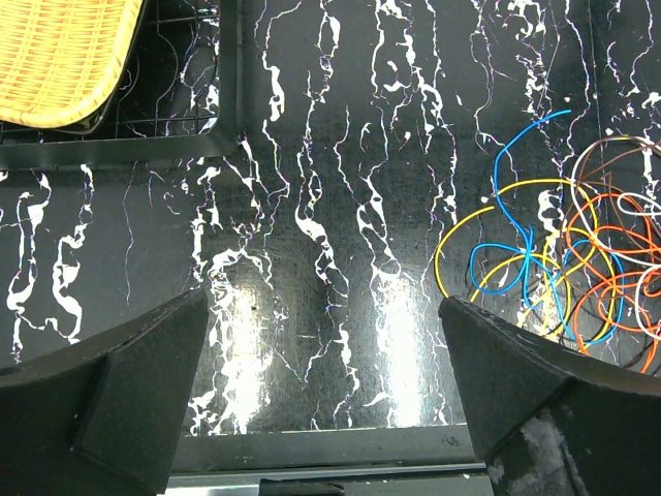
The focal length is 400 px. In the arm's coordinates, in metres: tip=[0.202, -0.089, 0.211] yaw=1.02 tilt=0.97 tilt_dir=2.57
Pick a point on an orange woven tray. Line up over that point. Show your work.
Orange woven tray: pixel (63, 49)
Going straight down, the gripper lands at: (323, 298)
Gap right in the picture ≈ -0.215 m
Gap up in the picture ≈ 0.200 m
Picture right, in the arm's axes = (cos(yaw), sin(yaw)) = (cos(1.02), sin(1.02)) = (0.523, 0.852)
Picture up, in the arm's axes = (-sin(yaw), cos(yaw)) = (-0.852, 0.523)
Move = gap right × picture right + gap up × picture up = -0.215 × (0.523, 0.852) + 0.200 × (-0.852, 0.523) = (-0.283, -0.079) m
New position = tip + move = (0.202, -0.089) + (-0.283, -0.079) = (-0.081, -0.168) m
Length of the move = √((-0.283)² + (-0.079)²) = 0.294 m
Lined up to begin with (within 0.02 m)? 0.294 ≥ 0.02, so no
